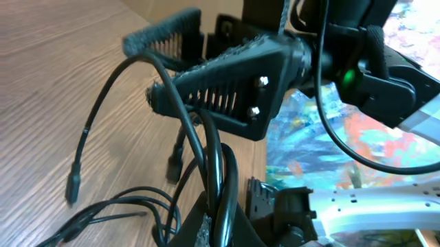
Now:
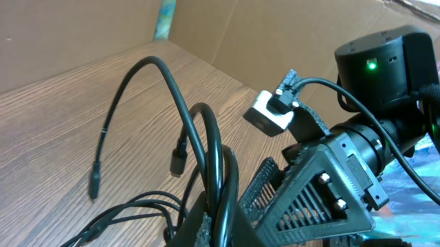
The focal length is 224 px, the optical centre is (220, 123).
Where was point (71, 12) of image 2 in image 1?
out of view
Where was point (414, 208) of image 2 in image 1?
[317, 167]
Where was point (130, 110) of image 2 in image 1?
[39, 57]
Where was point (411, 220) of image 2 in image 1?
[315, 177]
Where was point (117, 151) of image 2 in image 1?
[20, 106]
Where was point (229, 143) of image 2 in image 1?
hidden
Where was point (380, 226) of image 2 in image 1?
[292, 183]
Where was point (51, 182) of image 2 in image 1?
out of view
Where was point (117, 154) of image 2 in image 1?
[20, 108]
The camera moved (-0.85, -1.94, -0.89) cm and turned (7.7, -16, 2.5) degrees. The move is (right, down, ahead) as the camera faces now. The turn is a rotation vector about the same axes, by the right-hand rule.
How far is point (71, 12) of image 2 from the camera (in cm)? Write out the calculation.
In image 1: out of view, so can't triangulate
Estimated depth ≈ 49.5 cm
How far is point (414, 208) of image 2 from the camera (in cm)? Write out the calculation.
In image 1: (317, 167)
Lens distortion: small
With the camera's turn undone = (317, 167) rotated by (-7.7, 16, -2.5) degrees = (414, 205)
Disparity in y = 205 − 208 = -3 px, too small to triangulate
Estimated depth ≈ 85.6 cm
